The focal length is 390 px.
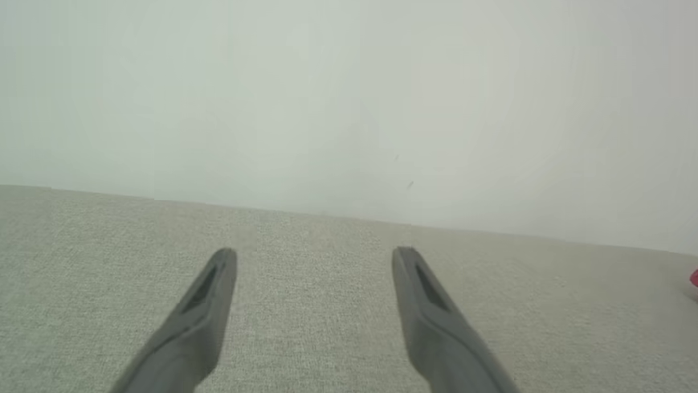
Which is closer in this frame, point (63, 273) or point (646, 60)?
point (63, 273)

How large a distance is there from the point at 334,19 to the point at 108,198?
0.33m

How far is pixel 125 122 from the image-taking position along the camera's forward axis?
470mm

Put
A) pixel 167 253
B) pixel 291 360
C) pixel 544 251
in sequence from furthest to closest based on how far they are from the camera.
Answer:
pixel 544 251 > pixel 167 253 > pixel 291 360

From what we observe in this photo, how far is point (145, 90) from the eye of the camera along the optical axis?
463 millimetres

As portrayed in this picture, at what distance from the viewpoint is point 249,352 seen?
0.20m

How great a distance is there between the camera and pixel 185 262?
262 mm

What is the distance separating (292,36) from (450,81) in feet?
0.69

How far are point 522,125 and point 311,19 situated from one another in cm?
32.9

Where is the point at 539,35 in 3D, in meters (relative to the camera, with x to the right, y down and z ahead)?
(0.242, -0.203, 0.544)

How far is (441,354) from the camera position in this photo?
74mm

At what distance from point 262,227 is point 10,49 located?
371 mm

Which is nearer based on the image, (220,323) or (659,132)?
(220,323)

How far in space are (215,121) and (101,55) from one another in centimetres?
14.6

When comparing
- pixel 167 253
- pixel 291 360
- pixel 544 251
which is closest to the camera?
pixel 291 360

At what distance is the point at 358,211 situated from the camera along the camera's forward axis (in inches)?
23.06

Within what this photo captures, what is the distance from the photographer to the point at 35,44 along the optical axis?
1.374ft

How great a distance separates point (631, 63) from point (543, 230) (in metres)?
0.26

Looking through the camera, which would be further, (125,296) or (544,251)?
(544,251)

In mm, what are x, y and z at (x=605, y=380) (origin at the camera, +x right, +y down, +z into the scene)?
(164, 117, 245)

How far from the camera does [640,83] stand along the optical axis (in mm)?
602

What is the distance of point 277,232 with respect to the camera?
13.28 inches

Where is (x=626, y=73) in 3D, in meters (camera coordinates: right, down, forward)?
(0.384, -0.169, 0.591)
